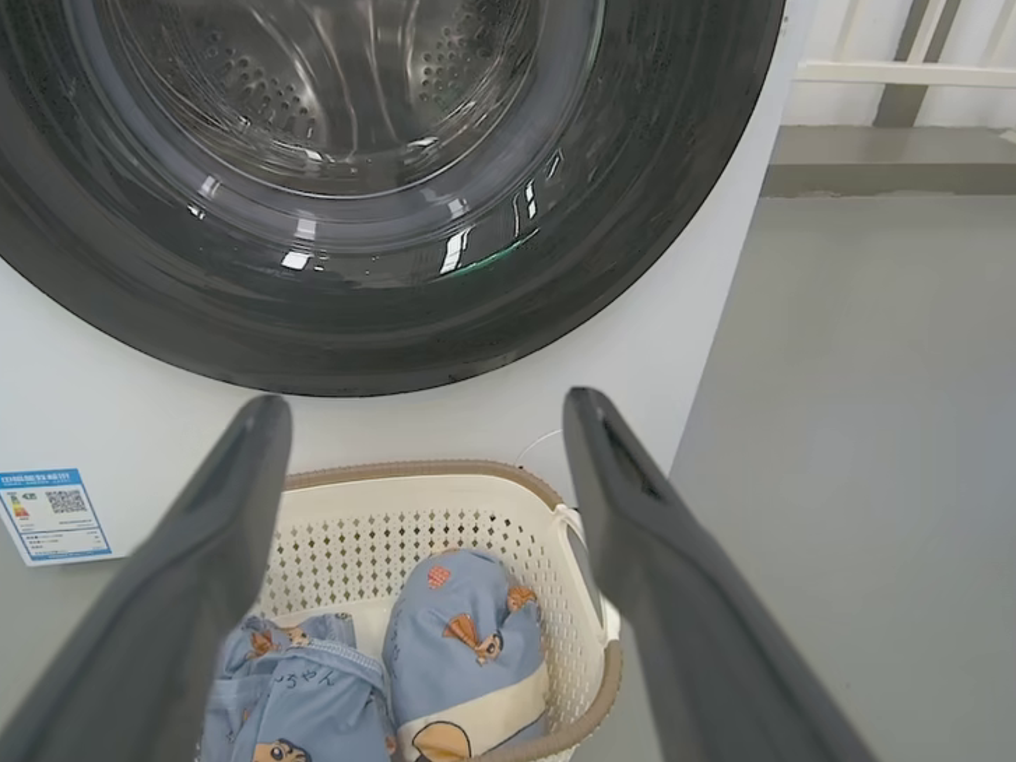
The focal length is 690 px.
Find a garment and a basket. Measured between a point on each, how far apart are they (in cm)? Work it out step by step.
Garment: at (464, 629), depth ≈ 47.4 cm
Basket: at (371, 518), depth ≈ 55.1 cm
Difference across the image ≈ 8.9 cm
Depth difference = 55.1 − 47.4 = 7.7 cm
Distance = √(difference across the image² + depth difference²) = √(8.9² + 7.7²) = 11.8 cm
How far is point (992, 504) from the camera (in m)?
0.696
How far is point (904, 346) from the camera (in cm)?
93.6
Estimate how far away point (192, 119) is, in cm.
42.9
